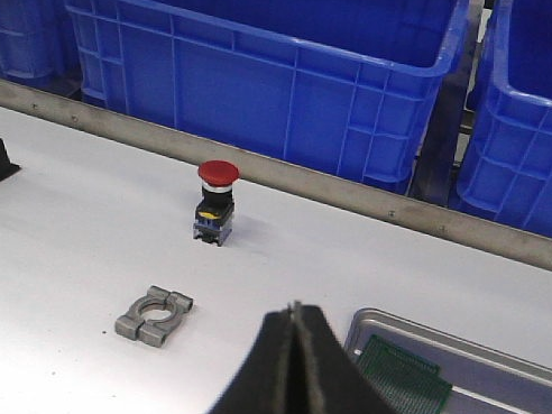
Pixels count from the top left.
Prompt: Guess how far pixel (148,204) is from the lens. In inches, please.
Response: 22.5 in

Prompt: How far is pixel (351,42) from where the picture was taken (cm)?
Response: 83.6 cm

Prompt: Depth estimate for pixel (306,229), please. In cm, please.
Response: 56.3 cm

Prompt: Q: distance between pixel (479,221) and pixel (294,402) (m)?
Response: 0.501 m

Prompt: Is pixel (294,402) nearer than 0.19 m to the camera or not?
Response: yes

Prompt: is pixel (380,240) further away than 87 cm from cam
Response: no

